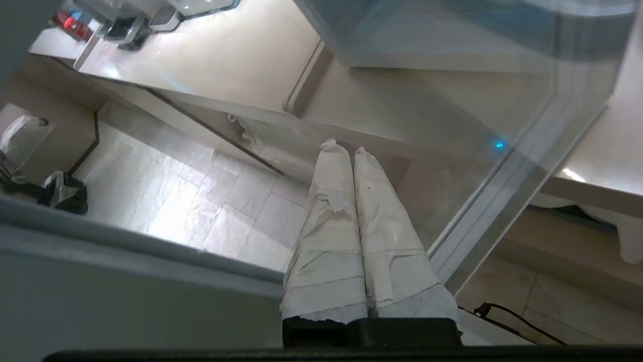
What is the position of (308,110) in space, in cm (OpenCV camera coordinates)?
(-2.9, -13.9, 65.0)

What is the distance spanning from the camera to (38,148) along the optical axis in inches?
128.47

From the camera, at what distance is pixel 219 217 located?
6.965 feet

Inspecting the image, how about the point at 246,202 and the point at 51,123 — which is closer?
the point at 246,202

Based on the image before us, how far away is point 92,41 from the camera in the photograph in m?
1.812

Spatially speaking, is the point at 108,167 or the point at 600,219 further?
the point at 108,167

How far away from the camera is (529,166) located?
384mm

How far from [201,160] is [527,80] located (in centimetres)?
234.4

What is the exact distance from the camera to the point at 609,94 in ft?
1.175

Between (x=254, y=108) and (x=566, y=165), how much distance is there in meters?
0.609

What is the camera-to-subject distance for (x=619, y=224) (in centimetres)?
59.4

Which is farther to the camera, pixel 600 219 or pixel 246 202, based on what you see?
pixel 246 202

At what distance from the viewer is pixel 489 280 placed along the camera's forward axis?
3.796ft

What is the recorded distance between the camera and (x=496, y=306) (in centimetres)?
100.4

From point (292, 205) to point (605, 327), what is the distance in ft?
4.357

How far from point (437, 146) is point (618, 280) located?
1.910 ft

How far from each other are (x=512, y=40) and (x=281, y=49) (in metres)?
0.537

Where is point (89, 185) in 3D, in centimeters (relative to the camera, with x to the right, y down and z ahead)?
(-259.4, 5.6, 360.4)

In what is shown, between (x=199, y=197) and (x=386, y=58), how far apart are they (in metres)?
2.067

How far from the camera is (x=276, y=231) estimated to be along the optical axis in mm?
1800

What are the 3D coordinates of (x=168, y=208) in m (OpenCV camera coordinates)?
(-1.200, 0.213, 2.521)

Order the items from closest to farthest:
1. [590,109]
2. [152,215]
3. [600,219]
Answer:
[590,109] < [600,219] < [152,215]

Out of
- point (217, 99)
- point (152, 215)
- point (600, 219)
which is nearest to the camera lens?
point (600, 219)
